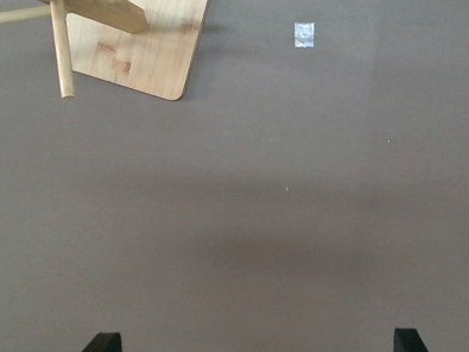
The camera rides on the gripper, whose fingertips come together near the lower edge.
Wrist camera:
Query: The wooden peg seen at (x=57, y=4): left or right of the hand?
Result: Left.
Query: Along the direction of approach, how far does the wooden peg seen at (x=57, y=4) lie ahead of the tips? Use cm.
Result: 20.6 centimetres.
